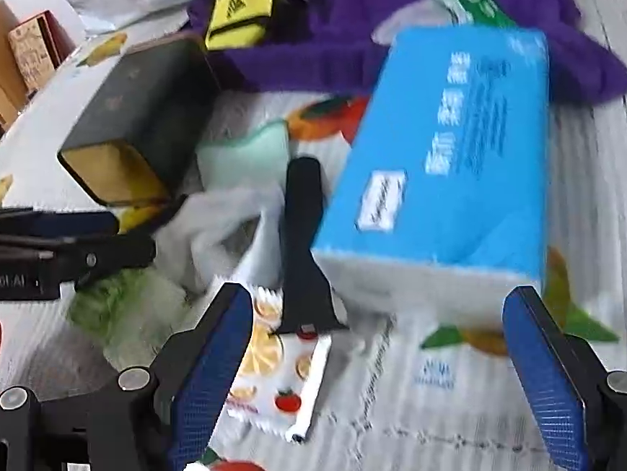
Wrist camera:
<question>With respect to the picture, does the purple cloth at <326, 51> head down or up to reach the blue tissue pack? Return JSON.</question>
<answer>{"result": "down"}</answer>
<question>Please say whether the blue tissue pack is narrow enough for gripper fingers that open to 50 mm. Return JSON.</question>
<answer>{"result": false}</answer>
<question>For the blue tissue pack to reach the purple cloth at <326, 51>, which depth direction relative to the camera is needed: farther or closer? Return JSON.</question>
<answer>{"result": "farther"}</answer>
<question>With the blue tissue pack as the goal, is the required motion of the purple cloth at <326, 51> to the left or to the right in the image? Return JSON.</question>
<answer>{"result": "right"}</answer>
